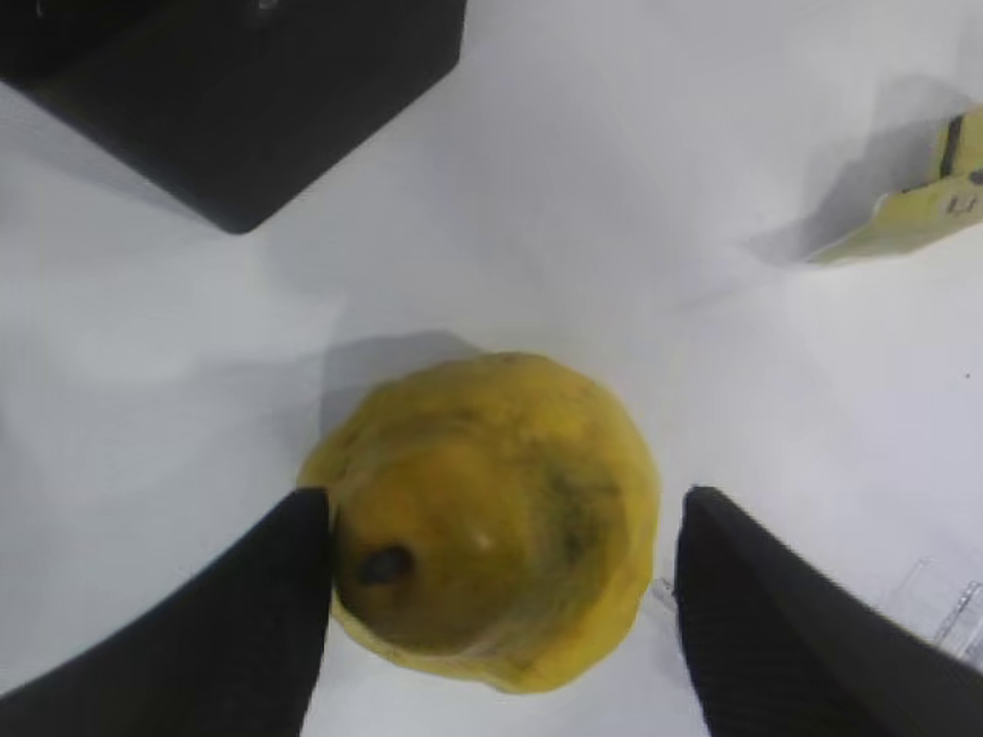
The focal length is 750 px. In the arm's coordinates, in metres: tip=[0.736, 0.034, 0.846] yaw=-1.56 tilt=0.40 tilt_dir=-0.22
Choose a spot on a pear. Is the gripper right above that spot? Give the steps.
Pear: pixel (492, 521)
Going straight down, the gripper lands at: (505, 542)
Offset right in the picture ≈ -0.003 m
Offset up in the picture ≈ 0.006 m
Picture right, in the arm's axes = (cos(yaw), sin(yaw)) = (cos(-1.56), sin(-1.56)) = (0.011, -1.000)
Picture up, in the arm's axes = (-sin(yaw), cos(yaw)) = (1.000, 0.011)
Move = offset right · picture right + offset up · picture up = -0.003 · (0.011, -1.000) + 0.006 · (1.000, 0.011) = (0.006, 0.003) m
New position = tip + move = (0.736, 0.034) + (0.006, 0.003) = (0.742, 0.037) m
Length of the move = √(0.006² + 0.003²) = 0.007 m
Lined up (within 0.02 m)? 0.007 < 0.02, so yes
